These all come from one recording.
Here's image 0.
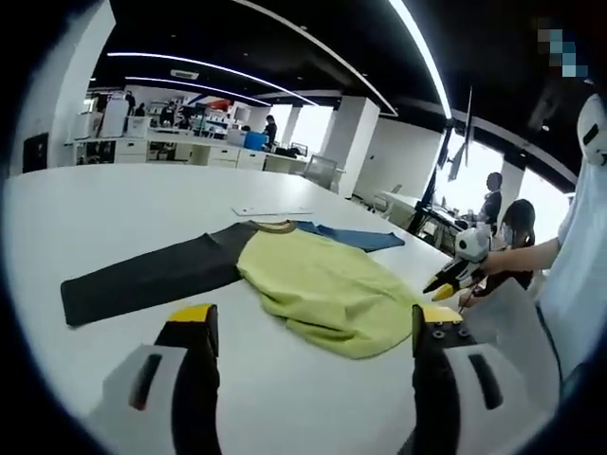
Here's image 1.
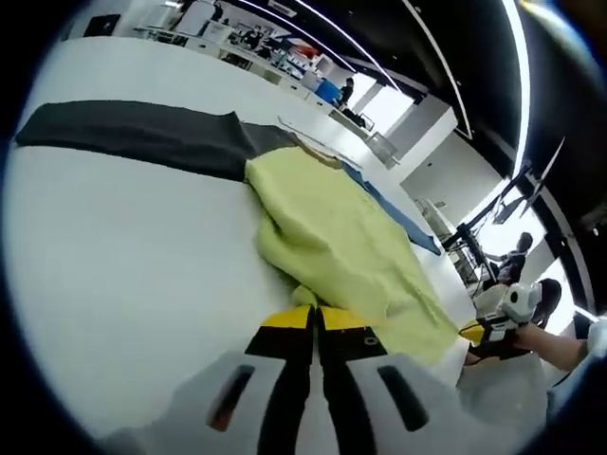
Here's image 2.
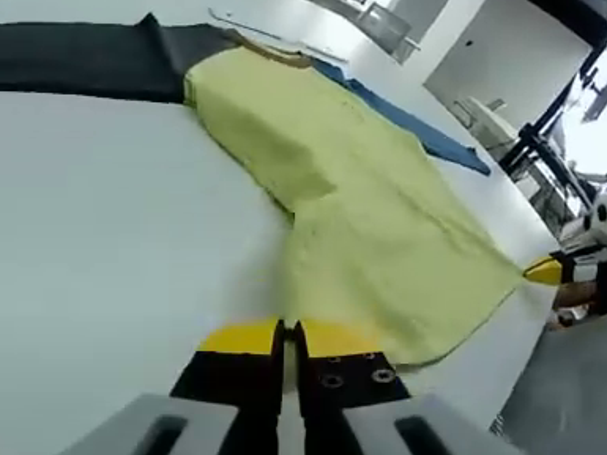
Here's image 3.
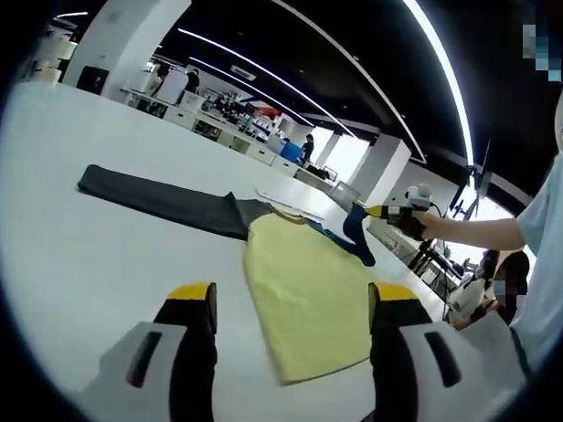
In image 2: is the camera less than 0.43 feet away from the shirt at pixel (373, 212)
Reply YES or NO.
NO
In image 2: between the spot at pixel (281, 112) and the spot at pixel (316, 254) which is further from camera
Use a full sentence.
In terms of distance to the camera, between the spot at pixel (281, 112) and the spot at pixel (316, 254) the larger belongs to the spot at pixel (281, 112).
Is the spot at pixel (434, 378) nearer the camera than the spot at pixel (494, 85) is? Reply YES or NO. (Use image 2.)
YES
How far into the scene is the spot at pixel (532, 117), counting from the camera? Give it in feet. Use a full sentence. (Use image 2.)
The camera is separated from the spot at pixel (532, 117) by 12.0 feet.
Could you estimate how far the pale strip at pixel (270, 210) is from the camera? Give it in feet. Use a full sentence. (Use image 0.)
The pale strip at pixel (270, 210) has a depth from the camera of 2.1 feet.
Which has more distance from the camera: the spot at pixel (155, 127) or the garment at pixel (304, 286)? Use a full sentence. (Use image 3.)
Of the garment at pixel (304, 286) and the spot at pixel (155, 127), the one with the larger depth is the spot at pixel (155, 127).
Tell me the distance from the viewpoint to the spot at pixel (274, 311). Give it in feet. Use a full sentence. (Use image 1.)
From the lens, the spot at pixel (274, 311) is about 0.4 feet away.
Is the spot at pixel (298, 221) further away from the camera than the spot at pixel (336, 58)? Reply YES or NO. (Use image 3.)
NO
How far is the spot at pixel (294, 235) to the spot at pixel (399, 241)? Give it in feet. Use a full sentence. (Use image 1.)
The direct distance between the spot at pixel (294, 235) and the spot at pixel (399, 241) works out to 0.9 feet.
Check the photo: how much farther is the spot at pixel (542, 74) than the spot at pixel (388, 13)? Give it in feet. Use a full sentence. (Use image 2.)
The depth offset of the spot at pixel (542, 74) relative to the spot at pixel (388, 13) is 2.9 feet.
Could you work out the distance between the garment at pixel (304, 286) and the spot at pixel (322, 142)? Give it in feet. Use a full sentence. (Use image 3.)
The Euclidean distance from the garment at pixel (304, 286) to the spot at pixel (322, 142) measures 18.8 feet.
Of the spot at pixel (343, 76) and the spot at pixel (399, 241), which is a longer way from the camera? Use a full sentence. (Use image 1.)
Of the spot at pixel (343, 76) and the spot at pixel (399, 241), the one with the larger depth is the spot at pixel (343, 76).
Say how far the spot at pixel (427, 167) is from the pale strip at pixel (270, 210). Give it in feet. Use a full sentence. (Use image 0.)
The real-world distance between the spot at pixel (427, 167) and the pale strip at pixel (270, 210) is approximately 15.7 feet.
